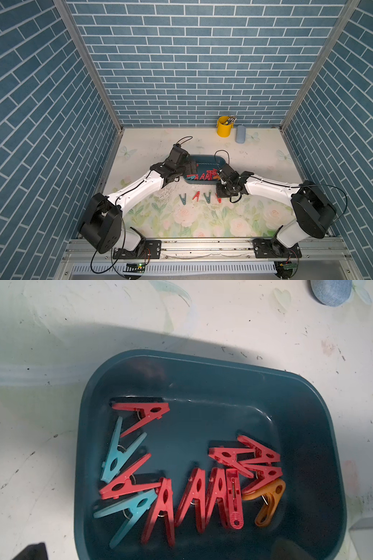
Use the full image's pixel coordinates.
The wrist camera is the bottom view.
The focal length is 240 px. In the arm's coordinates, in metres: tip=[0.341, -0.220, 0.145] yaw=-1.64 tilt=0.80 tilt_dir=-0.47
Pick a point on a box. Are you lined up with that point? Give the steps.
Box: pixel (194, 365)
Spot straight below the gripper: (105, 505)
Gap right in the picture ≈ 0.060 m
Gap up in the picture ≈ 0.107 m
Picture right, in the arm's axes = (cos(yaw), sin(yaw)) = (cos(-1.64), sin(-1.64)) = (-0.069, -0.998)
Picture up, in the arm's axes = (-sin(yaw), cos(yaw)) = (0.998, -0.069)
Move = gap right × picture right + gap up × picture up = 0.060 × (-0.069, -0.998) + 0.107 × (0.998, -0.069) = (0.103, -0.067) m
Goal = tip + move = (0.341, -0.220) + (0.103, -0.067) = (0.444, -0.287) m
Distance to move = √(0.103² + (-0.067)²) = 0.123 m
Lined up (within 0.02 m)? 0.123 ≥ 0.02, so no
